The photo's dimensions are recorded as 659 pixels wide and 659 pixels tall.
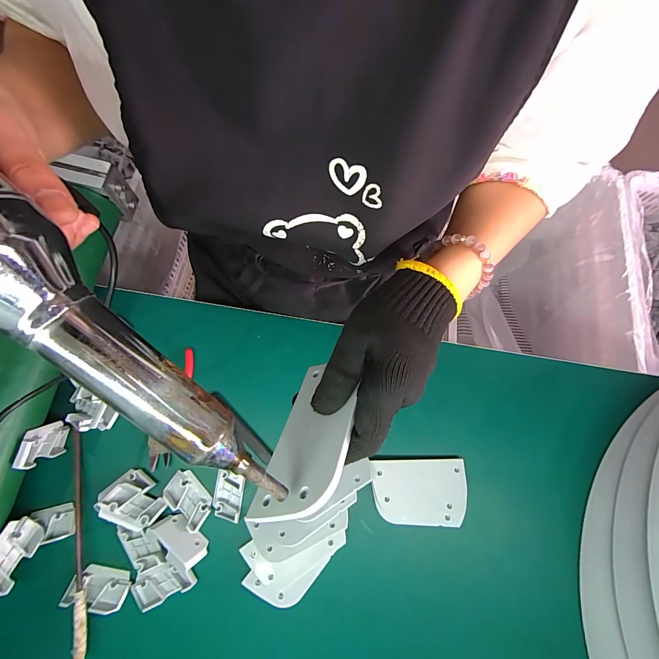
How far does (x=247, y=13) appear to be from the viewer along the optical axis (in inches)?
6.16

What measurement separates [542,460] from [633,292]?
44.9cm

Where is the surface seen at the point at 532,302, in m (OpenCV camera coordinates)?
(0.525, -0.071, 0.846)

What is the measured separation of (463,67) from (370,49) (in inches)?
1.88

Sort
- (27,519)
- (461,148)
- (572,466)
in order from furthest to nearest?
1. (572,466)
2. (27,519)
3. (461,148)

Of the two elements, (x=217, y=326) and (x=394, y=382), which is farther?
(x=217, y=326)

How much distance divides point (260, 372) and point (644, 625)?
0.497 metres

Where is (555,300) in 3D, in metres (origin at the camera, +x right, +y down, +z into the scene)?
(0.558, -0.071, 0.806)

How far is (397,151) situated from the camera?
195mm

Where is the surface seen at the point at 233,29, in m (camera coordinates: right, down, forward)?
(-0.048, -0.149, 0.162)

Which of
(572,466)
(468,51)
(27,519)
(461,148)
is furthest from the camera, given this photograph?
(572,466)

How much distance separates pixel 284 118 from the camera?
19.6cm

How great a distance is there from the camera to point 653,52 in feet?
0.626

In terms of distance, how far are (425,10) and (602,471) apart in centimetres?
53.1

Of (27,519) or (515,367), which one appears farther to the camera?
(515,367)

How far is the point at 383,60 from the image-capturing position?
0.540 feet

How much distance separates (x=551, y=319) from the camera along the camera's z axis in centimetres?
80.1

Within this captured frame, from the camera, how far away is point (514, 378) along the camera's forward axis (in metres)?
0.480

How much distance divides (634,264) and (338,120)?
762 mm

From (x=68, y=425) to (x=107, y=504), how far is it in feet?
0.392

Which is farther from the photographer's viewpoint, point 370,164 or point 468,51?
point 370,164

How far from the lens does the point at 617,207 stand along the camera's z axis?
690 millimetres

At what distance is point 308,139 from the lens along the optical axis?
0.669 feet
